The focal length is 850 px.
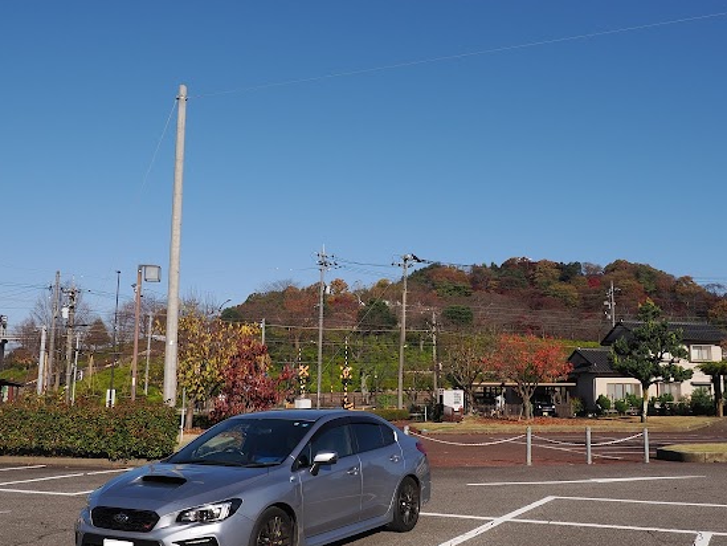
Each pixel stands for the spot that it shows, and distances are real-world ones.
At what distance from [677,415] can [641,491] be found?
133ft

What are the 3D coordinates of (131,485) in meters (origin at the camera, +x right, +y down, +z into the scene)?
(-1.92, 1.77, 7.26)

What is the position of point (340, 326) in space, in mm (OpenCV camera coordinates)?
(-1875, 4578, 72878)

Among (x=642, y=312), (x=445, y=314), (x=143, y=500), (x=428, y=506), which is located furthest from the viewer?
(x=445, y=314)

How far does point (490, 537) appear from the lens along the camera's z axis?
909cm

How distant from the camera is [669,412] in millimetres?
50780

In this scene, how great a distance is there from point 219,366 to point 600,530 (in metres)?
23.5

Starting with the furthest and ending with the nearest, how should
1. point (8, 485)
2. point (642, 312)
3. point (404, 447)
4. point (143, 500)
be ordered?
point (642, 312) > point (8, 485) > point (404, 447) > point (143, 500)

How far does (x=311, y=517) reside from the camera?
302 inches

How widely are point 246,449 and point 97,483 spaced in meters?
7.54

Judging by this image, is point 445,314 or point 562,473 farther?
point 445,314

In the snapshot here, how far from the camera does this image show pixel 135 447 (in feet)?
58.2

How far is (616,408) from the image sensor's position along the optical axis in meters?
50.8

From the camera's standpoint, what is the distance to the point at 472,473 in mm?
16294

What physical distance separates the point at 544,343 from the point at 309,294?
110ft

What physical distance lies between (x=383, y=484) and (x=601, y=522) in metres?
2.93

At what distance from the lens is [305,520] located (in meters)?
7.57

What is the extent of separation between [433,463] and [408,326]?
56.3m

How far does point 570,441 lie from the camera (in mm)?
30549

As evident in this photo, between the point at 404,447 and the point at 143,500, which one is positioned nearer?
the point at 143,500

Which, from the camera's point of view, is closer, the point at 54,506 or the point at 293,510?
the point at 293,510

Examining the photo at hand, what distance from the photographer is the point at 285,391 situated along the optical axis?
29.4m

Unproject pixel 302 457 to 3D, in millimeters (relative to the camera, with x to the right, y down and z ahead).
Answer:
(-551, 1690, 7871)
